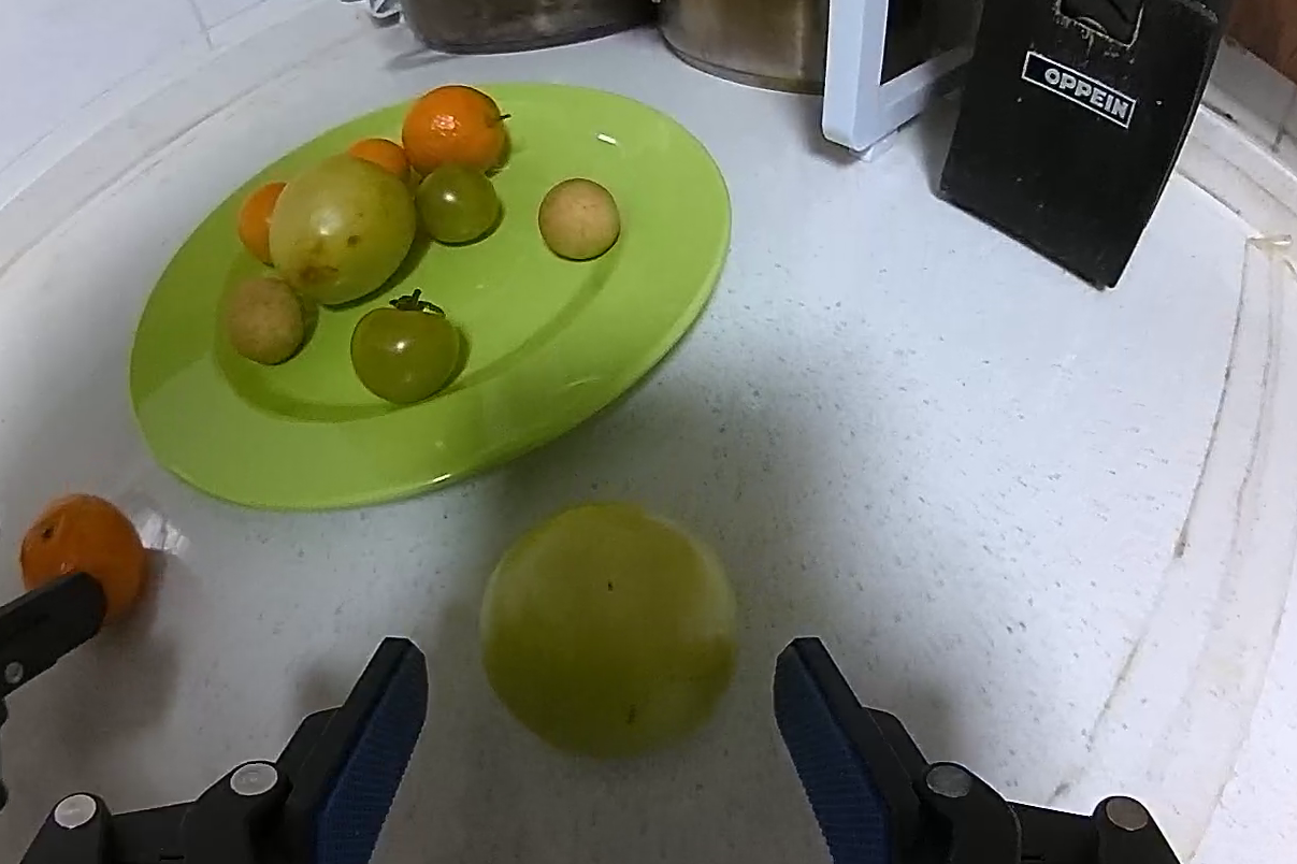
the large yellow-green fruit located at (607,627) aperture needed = 5 centimetres.
